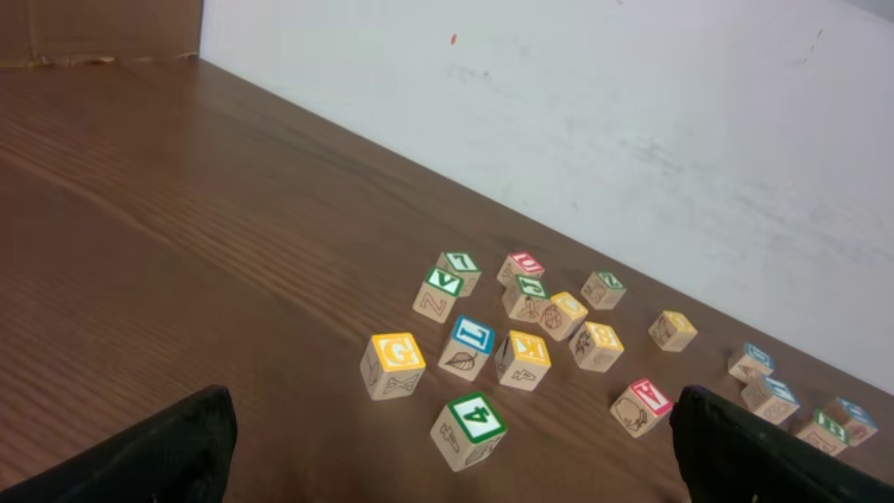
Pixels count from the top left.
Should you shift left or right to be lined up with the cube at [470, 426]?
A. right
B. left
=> A
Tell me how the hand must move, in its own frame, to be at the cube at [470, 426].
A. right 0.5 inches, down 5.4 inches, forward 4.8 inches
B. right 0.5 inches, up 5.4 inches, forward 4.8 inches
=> A
